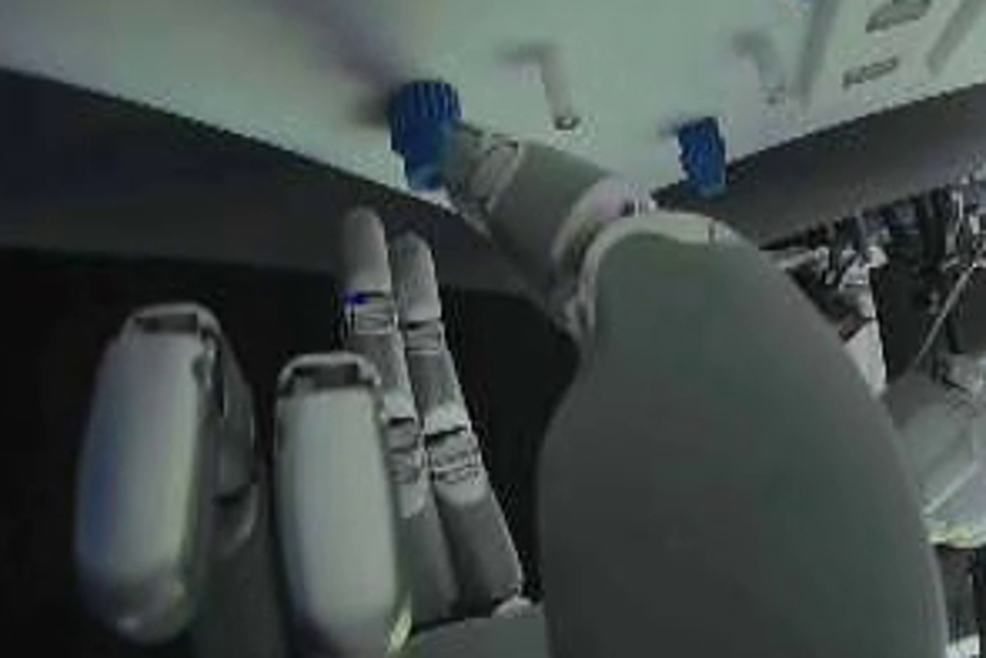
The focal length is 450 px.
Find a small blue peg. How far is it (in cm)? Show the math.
Position in the image: (426, 121)
Edges: (422, 81), (422, 188)
Apparent size = 188 − 81 = 107 px
Actual size ≈ 2.7 cm
Depth = focal length × actual size ÷ apparent size = 450 × 2.7 ÷ 107 = 11.4 cm
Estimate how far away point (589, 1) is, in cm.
10.8
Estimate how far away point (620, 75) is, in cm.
14.5
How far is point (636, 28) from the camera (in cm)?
12.1
